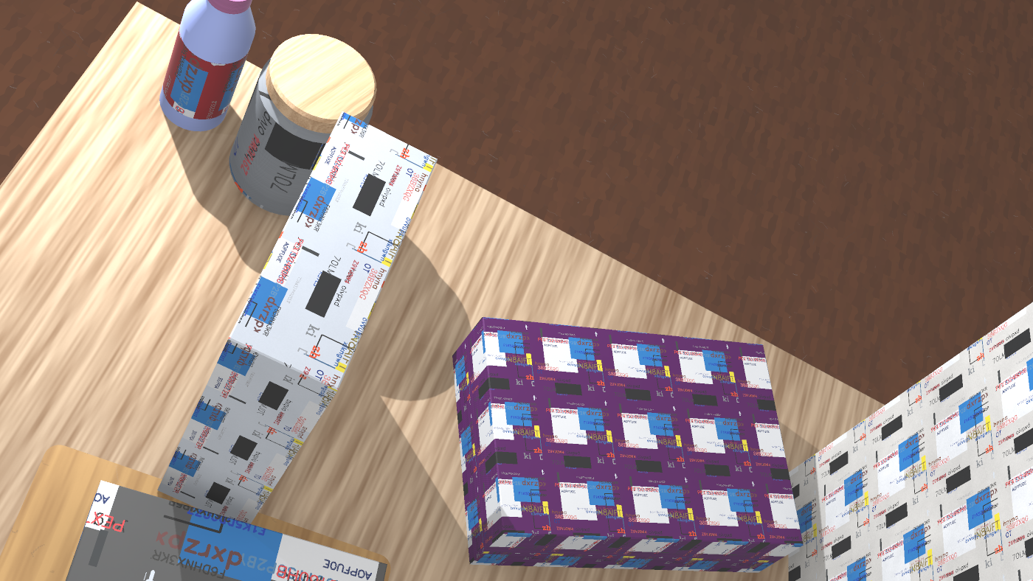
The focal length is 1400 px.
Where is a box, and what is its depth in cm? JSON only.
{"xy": [299, 321], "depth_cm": 71.2}
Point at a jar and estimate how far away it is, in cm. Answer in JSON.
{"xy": [297, 116], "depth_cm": 89.7}
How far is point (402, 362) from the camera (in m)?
0.971
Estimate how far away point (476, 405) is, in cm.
93.4
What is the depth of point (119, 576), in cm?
78.8
